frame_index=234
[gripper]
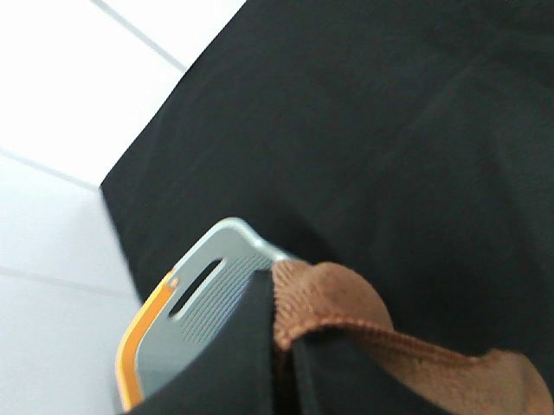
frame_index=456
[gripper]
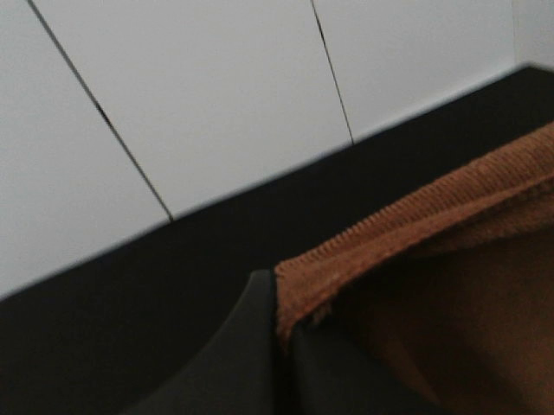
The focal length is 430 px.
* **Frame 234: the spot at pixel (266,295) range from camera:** 0.099 m
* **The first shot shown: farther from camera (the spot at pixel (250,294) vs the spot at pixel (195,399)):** the spot at pixel (250,294)
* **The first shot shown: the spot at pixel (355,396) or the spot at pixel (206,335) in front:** the spot at pixel (355,396)
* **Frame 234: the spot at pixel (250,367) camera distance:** 0.072 m
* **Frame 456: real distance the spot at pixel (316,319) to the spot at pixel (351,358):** 0.014 m
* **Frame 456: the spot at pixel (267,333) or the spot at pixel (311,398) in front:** the spot at pixel (311,398)
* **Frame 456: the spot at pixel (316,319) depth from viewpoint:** 0.089 m
